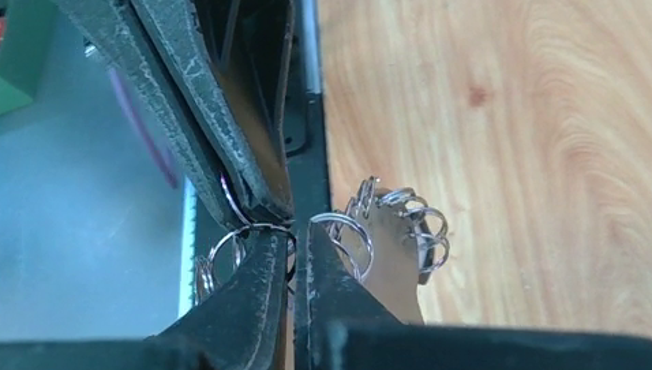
What's the camera depth reading for point <615, 0>?
[a] 15.6 in [b] 22.9 in [c] 49.5 in [d] 33.7 in
a
Is point <624, 79> at less than 8 in from the camera?
[a] No [b] Yes
a
Measure point <187, 56> to point <364, 131>, straight line.
[a] 12.7 in [b] 23.4 in
a
Work out how far point <161, 114> is from the camera's viewpoint.
[a] 5.1 in [b] 8.4 in
a
